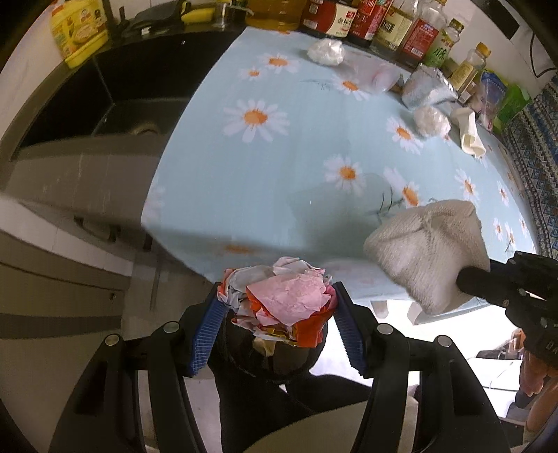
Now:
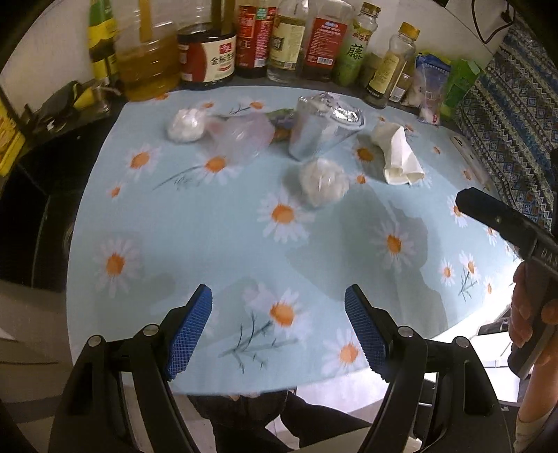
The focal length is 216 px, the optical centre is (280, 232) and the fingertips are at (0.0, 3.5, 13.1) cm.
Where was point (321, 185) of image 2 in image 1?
[433, 120]
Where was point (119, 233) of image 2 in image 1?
[263, 98]
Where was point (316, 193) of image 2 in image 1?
[428, 126]
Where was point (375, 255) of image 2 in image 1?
[459, 187]
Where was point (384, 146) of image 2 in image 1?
[461, 120]
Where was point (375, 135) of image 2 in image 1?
[454, 113]
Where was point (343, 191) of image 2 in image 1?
[445, 131]
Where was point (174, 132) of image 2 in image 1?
[317, 53]
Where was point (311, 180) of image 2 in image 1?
[425, 117]
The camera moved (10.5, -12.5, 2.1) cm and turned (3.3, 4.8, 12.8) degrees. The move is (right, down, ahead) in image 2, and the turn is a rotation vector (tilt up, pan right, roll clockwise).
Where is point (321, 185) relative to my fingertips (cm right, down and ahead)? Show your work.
Same point in image 1: (433, 120)
Lens distortion: too large to triangulate
Estimated depth ≈ 19.6 cm
Right of the camera ≈ 3.8 cm
Down from the camera ≈ -4.4 cm
Offset = (right, down, depth) − fingertips = (3.8, -4.4, 19.6) − (0.0, 3.5, 13.1) = (3.8, -7.9, 6.5) cm
Would the fingertips close on that exact spot? no
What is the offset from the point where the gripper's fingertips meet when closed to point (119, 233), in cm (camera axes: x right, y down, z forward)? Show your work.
Same point in image 1: (263, 98)
Lens distortion: too large to triangulate
Estimated depth ≈ 18.4 cm
Right of the camera ≈ -17.2 cm
Down from the camera ≈ 0.1 cm
Offset = (right, down, depth) − fingertips = (-17.2, 0.1, 18.4) − (0.0, 3.5, 13.1) = (-17.2, -3.4, 5.3) cm
Would the fingertips close on that exact spot? no
